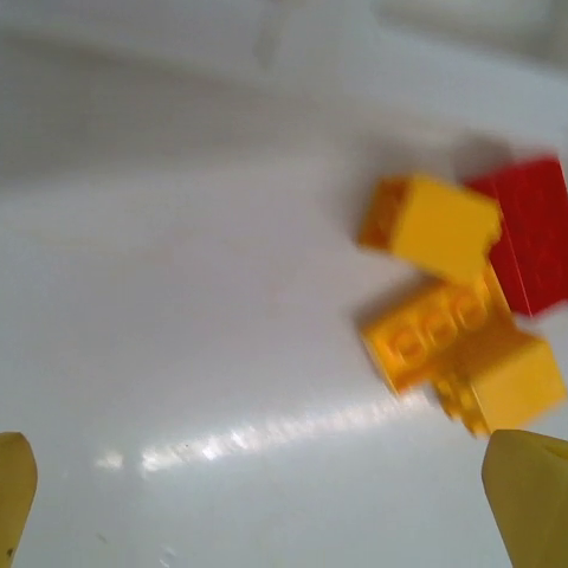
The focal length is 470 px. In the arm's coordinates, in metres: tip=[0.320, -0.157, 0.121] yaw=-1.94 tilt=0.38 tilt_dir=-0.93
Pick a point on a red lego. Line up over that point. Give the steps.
Red lego: at (537, 257)
Spot straight below the gripper: (205, 337)
Gap right in the picture ~ 0.139 m
Gap up in the picture ~ 0.031 m
Picture right, in the arm's axes = (cos(yaw), sin(yaw)) = (cos(-1.94), sin(-1.94)) = (-0.361, -0.933)
Picture up, in the arm's axes = (-sin(yaw), cos(yaw)) = (0.933, -0.361)
Move = gap right * picture right + gap up * picture up = 0.139 * (-0.361, -0.933) + 0.031 * (0.933, -0.361) = (-0.021, -0.141) m
New position = tip + move = (0.320, -0.157) + (-0.021, -0.141) = (0.299, -0.298) m
Length of the move = sqrt((-0.021)**2 + (-0.141)**2) = 0.143 m
Lined up before the move (within 0.02 m)? 0.143 >= 0.02, so no
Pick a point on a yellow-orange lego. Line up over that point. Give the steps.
Yellow-orange lego: at (503, 379)
Spot straight below the gripper: (205, 337)
Gap right in the picture ~ 0.118 m
Gap up in the picture ~ -0.017 m
Picture right, in the arm's axes = (cos(yaw), sin(yaw)) = (cos(-1.94), sin(-1.94)) = (-0.361, -0.933)
Picture up, in the arm's axes = (-sin(yaw), cos(yaw)) = (0.933, -0.361)
Move = gap right * picture right + gap up * picture up = 0.118 * (-0.361, -0.933) + (-0.017) * (0.933, -0.361) = (-0.058, -0.104) m
New position = tip + move = (0.320, -0.157) + (-0.058, -0.104) = (0.262, -0.261) m
Length of the move = sqrt((-0.058)**2 + (-0.104)**2) = 0.119 m
Lined up before the move (within 0.02 m)? 0.119 >= 0.02, so no
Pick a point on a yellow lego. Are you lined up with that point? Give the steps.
Yellow lego: at (437, 225)
Spot straight below the gripper: (205, 337)
Gap right in the picture ~ 0.084 m
Gap up in the picture ~ 0.045 m
Picture right, in the arm's axes = (cos(yaw), sin(yaw)) = (cos(-1.94), sin(-1.94)) = (-0.361, -0.933)
Picture up, in the arm's axes = (-sin(yaw), cos(yaw)) = (0.933, -0.361)
Move = gap right * picture right + gap up * picture up = 0.084 * (-0.361, -0.933) + 0.045 * (0.933, -0.361) = (0.012, -0.095) m
New position = tip + move = (0.320, -0.157) + (0.012, -0.095) = (0.332, -0.252) m
Length of the move = sqrt(0.012**2 + (-0.095)**2) = 0.096 m
Lined up (within 0.02 m)? 0.096 >= 0.02, so no
